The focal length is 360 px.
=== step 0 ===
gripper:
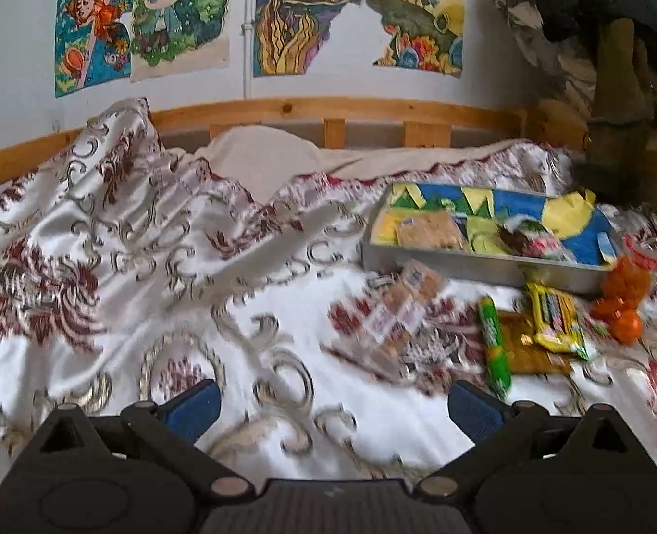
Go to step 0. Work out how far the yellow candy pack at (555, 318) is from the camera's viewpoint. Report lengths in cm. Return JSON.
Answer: {"result_cm": 28.5}
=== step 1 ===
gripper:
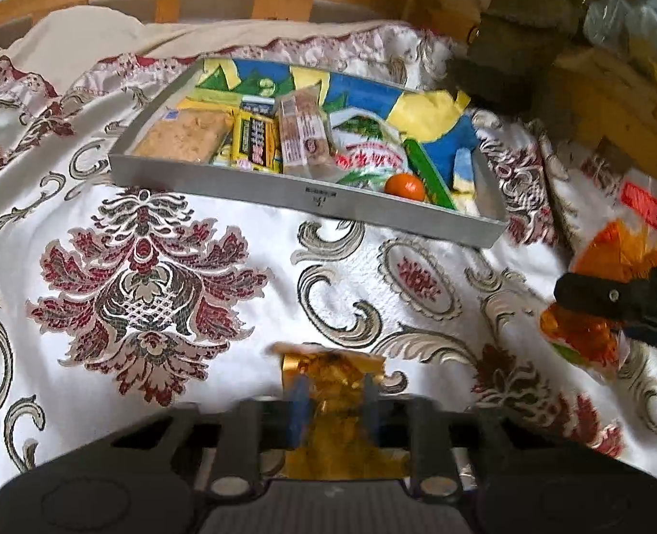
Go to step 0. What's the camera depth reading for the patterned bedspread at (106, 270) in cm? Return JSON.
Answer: {"result_cm": 35.7}
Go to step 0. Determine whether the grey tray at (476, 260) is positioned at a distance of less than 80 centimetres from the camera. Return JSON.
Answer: {"result": true}
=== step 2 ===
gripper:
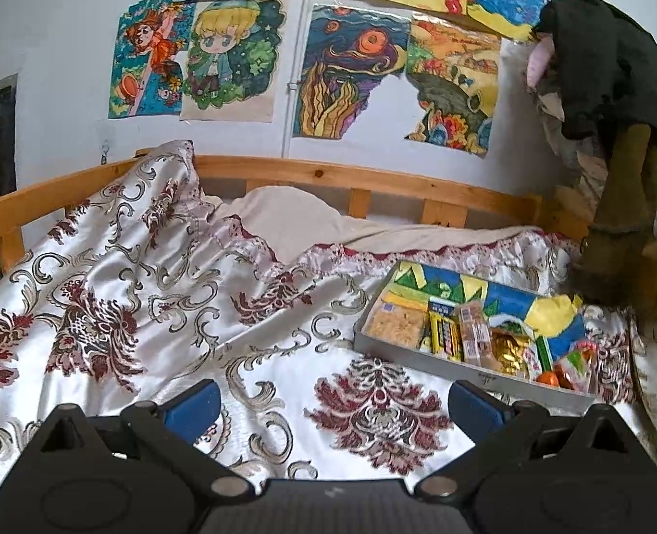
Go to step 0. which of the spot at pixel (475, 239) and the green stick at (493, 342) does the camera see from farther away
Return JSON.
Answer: {"result": "spot at pixel (475, 239)"}
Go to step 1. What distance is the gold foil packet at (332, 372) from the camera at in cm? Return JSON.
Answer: {"result_cm": 15.8}
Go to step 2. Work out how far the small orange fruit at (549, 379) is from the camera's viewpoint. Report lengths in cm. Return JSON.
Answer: {"result_cm": 38.6}
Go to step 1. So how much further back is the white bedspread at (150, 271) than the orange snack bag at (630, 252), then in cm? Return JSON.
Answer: {"result_cm": 9.1}
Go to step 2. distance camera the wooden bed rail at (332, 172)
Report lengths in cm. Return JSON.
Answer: {"result_cm": 85.6}
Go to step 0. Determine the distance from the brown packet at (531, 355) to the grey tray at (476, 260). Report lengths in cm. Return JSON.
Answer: {"result_cm": 12.6}
